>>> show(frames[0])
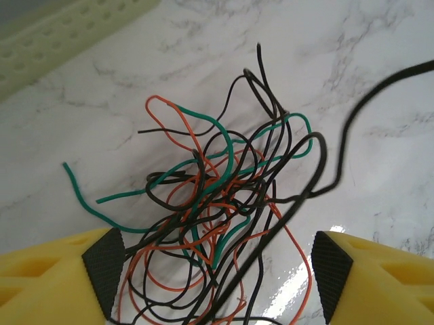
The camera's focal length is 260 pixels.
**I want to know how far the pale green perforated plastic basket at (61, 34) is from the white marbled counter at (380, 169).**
28.0 cm

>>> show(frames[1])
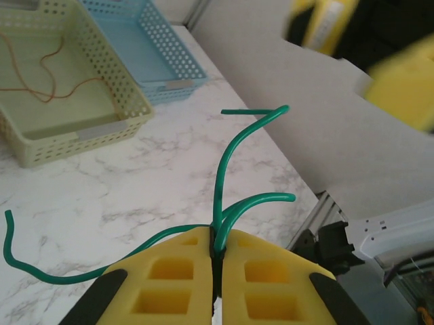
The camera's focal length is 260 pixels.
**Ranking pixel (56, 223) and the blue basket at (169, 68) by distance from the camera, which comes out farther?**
The blue basket at (169, 68)

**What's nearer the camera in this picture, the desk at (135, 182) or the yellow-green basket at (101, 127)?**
The yellow-green basket

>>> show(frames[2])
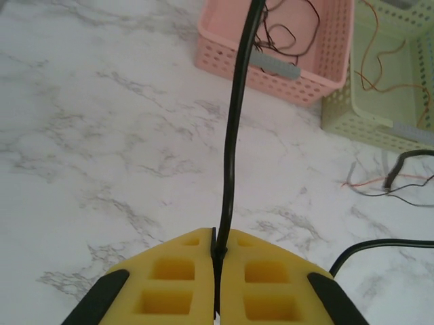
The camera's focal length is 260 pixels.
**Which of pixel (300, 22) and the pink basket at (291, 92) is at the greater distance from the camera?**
Pixel (300, 22)

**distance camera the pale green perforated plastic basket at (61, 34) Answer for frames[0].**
18.5 cm

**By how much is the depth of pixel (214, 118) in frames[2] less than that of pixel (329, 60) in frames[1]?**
32.8 cm

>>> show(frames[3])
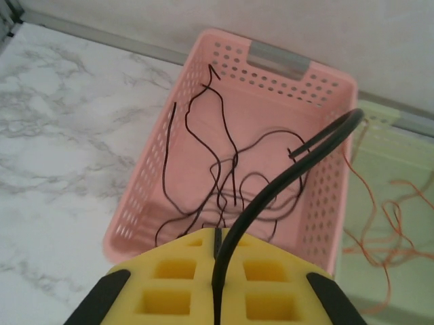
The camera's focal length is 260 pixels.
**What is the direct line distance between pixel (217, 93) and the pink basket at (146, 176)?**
17.5 cm

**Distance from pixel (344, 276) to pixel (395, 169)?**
18.1 cm

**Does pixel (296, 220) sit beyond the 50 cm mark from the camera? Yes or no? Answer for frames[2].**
No

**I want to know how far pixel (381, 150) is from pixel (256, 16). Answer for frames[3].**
26.1 cm

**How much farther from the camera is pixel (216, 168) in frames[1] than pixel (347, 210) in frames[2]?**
21.3 cm

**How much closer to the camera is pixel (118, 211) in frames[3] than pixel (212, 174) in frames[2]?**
11.2 cm

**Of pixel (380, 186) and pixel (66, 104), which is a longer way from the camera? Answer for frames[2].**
Pixel (380, 186)

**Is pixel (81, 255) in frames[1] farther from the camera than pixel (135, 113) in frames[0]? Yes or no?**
Yes

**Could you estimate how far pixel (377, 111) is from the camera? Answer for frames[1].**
68.5 cm

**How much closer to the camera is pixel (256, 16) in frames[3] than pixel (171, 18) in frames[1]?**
51.0 cm

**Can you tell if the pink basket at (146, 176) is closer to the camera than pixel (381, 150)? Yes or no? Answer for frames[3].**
Yes

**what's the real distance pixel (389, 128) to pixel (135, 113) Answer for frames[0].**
23.3 cm

